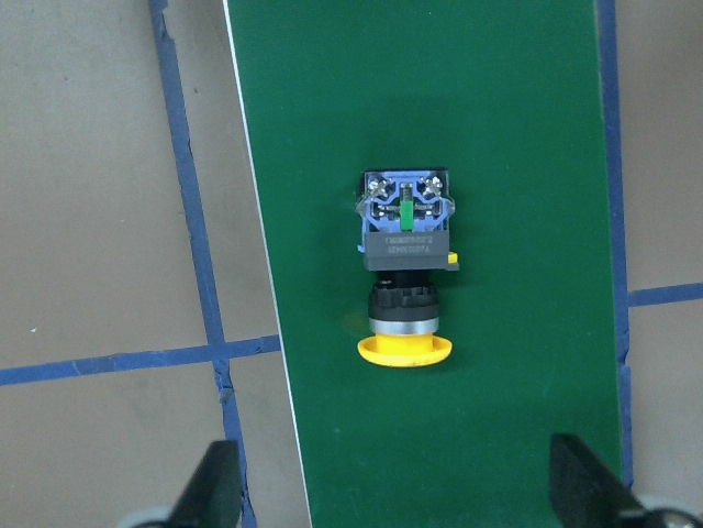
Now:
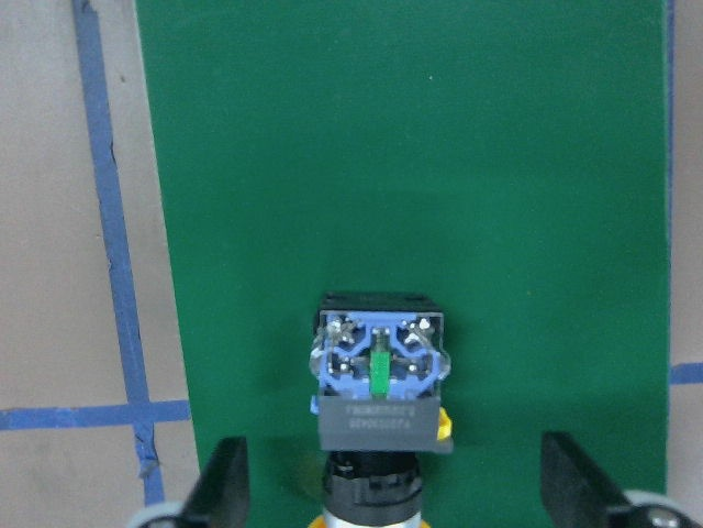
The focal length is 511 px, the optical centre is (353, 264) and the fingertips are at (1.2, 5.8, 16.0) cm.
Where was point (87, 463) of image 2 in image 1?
[176, 394]
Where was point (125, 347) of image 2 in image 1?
[205, 300]
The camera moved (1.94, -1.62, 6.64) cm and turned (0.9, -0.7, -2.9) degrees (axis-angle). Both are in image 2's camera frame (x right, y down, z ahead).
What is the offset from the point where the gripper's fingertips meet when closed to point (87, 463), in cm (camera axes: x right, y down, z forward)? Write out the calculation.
In image 1: (176, 394)
Lens distortion: small
Without the rotation = (176, 394) rotated by (-0.9, 0.7, 2.9) degrees = (176, 393)
Disparity in x = 176 - 87 = 89 px
Pixels from centre = 176 - 353 = -177 px
Depth = (focal length * move right - pixels from centre * move ahead) / disparity = (511 * 1.94 - (-177) * 6.64) / 89 = (991.34 - (-1175.28)) / 89 = 2166.62 / 89 = 24.3 cm
Right of the camera = (x - centre x) * depth / focal length = (87 - 353) * 24.3 / 511 = -12.6 cm
Down from the camera = (y - centre y) * depth / focal length = (463 - 264) * 24.3 / 511 = 9.5 cm
From the fingertips = (right, down, depth) - fingertips = (-12.6, 9.5, 24.3) - (1.2, 5.8, 16.0) = (-13.8, 3.7, 8.3) cm
Between the fingers? no
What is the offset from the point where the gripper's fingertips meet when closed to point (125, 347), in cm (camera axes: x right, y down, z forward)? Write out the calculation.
In image 1: (205, 300)
Lens distortion: small
Without the rotation = (205, 300) rotated by (-0.9, 0.7, 2.9) degrees = (210, 301)
Disparity in x = 210 - 125 = 85 px
Pixels from centre = 210 - 353 = -143 px
Depth = (focal length * move right - pixels from centre * move ahead) / disparity = (511 * 1.94 - (-143) * 6.64) / 85 = (991.34 - (-949.52)) / 85 = 1940.86 / 85 = 22.8 cm
Right of the camera = (x - centre x) * depth / focal length = (125 - 353) * 22.8 / 511 = -10.2 cm
Down from the camera = (y - centre y) * depth / focal length = (347 - 264) * 22.8 / 511 = 3.7 cm
From the fingertips = (right, down, depth) - fingertips = (-10.2, 3.7, 22.8) - (1.2, 5.8, 16.0) = (-11.4, -2.1, 6.8) cm
Between the fingers? no
